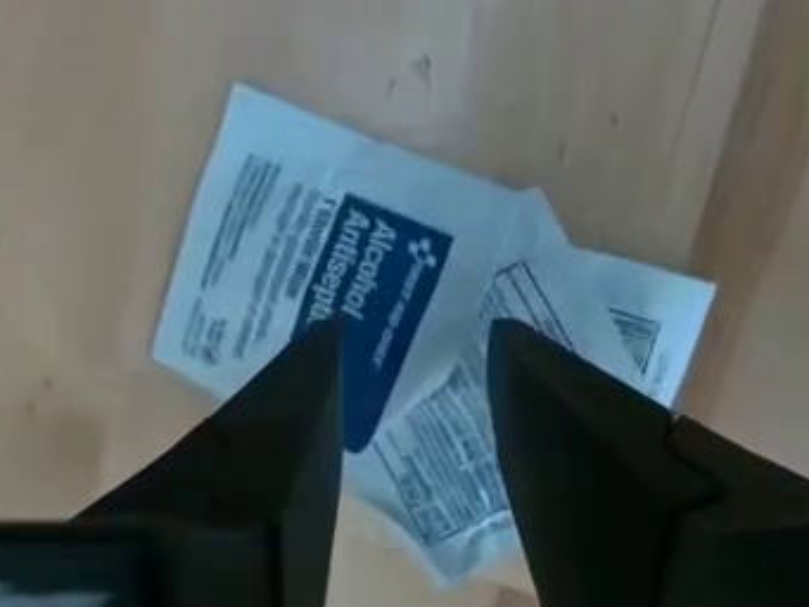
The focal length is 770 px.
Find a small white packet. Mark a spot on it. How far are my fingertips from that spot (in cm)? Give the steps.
Where the fingertips would meet: at (435, 367), depth: about 10.9 cm
Small white packet: at (345, 231), depth: about 12.1 cm
Forward = object depth - fingertip depth = 12.1 - 10.9 = 1.2 cm
Right of the fingertips: about -1.3 cm
Down from the fingertips: about -1.9 cm
Total distance = sqrt(forward^2 + right^2 + down^2) = sqrt(1.2^2 + (-1.3)^2 + (-1.9)^2) = 2.6 cm
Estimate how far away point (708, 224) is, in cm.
11.2
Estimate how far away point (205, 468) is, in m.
0.065
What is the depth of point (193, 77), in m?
0.122
